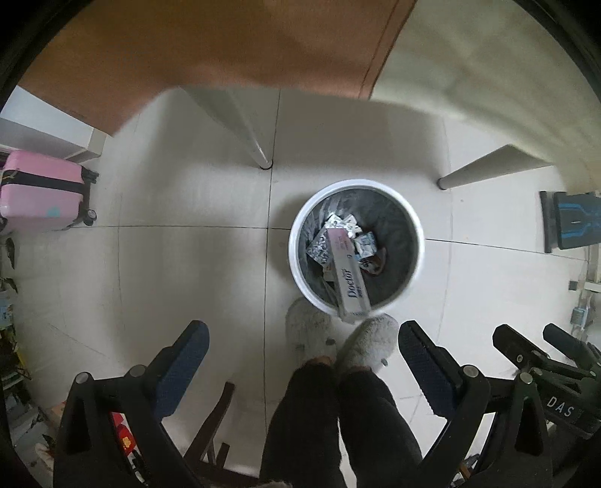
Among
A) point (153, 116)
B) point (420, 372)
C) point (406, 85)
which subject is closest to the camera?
point (420, 372)

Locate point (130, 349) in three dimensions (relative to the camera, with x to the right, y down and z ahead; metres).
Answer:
(-0.673, 0.363, 0.663)

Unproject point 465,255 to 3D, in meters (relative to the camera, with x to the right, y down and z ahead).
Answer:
(0.538, -0.005, 0.623)

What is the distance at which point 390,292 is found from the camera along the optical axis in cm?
40.8

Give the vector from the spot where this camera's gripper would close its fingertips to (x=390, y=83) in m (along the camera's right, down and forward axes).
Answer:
(0.079, -0.188, 0.020)

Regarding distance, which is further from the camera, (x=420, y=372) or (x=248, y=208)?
(x=248, y=208)

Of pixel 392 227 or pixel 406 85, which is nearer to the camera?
pixel 406 85

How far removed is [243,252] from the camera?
63.4 centimetres

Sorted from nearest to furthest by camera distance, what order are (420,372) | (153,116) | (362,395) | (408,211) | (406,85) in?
1. (420,372)
2. (406,85)
3. (408,211)
4. (362,395)
5. (153,116)

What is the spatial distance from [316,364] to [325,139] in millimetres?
628

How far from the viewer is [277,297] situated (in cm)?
64.0

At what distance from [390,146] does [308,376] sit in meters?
0.681

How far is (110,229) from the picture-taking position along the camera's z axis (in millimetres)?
638

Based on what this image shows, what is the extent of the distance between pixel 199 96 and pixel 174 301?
0.621m

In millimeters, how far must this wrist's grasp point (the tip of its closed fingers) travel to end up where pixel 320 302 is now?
262

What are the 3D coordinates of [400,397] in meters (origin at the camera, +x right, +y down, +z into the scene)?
(0.351, 0.504, 0.660)

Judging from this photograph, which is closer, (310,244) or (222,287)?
(310,244)

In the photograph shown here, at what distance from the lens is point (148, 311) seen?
2.136 ft

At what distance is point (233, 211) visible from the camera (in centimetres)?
62.8

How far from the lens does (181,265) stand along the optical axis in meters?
0.639

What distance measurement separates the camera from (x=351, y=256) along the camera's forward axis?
1.417 feet

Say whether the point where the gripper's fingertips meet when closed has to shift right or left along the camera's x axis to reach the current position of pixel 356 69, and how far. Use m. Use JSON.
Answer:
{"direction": "right", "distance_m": 0.045}

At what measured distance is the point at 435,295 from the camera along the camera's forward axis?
0.634m

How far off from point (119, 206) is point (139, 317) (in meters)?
0.410

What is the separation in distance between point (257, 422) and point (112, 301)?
714 mm

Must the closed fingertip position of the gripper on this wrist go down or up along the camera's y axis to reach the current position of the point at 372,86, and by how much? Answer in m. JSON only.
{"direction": "up", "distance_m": 0.189}

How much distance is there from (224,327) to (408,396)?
684 millimetres
